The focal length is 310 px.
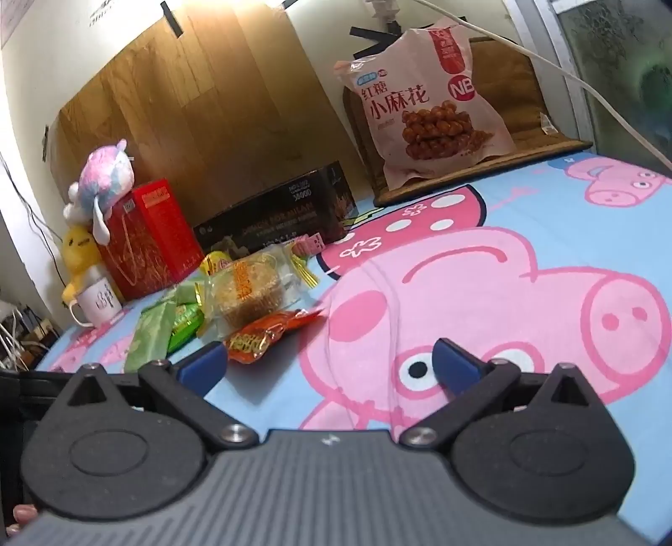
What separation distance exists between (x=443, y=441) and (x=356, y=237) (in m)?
0.30

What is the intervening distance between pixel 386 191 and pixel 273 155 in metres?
0.21

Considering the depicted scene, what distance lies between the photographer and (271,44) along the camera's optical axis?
442 millimetres

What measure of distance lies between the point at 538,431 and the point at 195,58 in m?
0.68

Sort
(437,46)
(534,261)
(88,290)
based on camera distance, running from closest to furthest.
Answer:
(534,261)
(437,46)
(88,290)

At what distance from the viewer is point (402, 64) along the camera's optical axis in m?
0.39

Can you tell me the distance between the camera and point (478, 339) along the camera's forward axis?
141 mm

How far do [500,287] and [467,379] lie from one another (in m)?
0.09

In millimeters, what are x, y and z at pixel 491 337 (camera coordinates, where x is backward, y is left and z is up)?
(-138, -81, -33)

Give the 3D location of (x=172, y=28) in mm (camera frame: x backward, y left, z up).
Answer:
(-438, 316, 492)

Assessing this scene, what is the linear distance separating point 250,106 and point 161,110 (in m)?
0.21

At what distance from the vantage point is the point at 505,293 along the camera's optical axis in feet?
0.52

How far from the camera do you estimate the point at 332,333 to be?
7.82 inches

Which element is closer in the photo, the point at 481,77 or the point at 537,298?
the point at 537,298

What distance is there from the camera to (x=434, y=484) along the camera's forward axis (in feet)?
0.14

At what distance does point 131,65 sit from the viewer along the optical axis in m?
0.47

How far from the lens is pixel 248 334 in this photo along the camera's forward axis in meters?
0.20

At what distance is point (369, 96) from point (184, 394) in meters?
0.47

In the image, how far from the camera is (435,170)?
1.392 feet

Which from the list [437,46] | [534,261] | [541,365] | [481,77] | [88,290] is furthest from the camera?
[88,290]

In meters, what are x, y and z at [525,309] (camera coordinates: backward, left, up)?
(-0.140, -0.104, -0.021)

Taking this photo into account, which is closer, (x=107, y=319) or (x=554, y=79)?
(x=554, y=79)
